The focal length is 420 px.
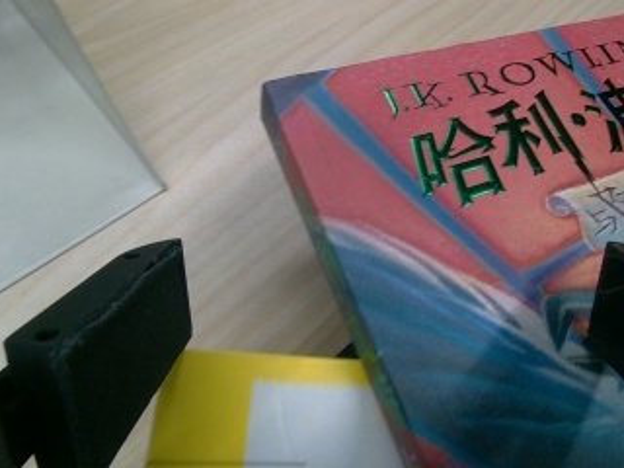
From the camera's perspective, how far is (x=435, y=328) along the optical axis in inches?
3.62

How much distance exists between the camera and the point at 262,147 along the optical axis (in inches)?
6.94

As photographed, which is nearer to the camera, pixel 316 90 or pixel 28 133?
pixel 316 90

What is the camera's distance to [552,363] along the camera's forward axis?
82 mm

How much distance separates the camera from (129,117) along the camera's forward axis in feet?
0.58

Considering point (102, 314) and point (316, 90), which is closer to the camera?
point (102, 314)

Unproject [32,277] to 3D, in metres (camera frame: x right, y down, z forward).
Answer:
(-0.093, 0.015, 0.150)

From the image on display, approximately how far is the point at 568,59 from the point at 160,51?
0.526 feet

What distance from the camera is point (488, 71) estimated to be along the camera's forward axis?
0.392ft

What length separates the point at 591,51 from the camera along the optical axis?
4.97 inches

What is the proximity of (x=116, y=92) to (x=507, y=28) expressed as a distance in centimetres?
19.4

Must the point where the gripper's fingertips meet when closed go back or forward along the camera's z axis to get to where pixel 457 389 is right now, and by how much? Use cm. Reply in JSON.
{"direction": "back", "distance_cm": 2.4}

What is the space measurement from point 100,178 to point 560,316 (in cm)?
15.8

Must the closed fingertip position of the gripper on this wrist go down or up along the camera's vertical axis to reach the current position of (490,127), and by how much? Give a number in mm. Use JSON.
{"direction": "up", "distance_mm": 37}

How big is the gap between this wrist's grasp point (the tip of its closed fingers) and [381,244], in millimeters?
16

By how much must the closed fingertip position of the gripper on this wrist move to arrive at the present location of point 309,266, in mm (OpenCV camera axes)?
(-21, 5, 47)

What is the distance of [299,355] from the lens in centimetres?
14.7

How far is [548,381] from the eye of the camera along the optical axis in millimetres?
88

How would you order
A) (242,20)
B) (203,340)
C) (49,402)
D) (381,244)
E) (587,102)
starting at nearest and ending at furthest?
(49,402), (381,244), (587,102), (203,340), (242,20)

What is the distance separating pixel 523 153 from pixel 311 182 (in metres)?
0.06

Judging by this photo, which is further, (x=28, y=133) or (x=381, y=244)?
(x=28, y=133)

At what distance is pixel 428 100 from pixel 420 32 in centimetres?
12.2

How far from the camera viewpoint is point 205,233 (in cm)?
16.1

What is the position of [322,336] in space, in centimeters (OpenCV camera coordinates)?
(0.4, 3.6, 15.0)

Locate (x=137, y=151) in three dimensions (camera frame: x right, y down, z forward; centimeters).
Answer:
(-6.5, -3.1, 16.5)

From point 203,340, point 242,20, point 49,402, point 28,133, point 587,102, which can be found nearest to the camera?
point 49,402
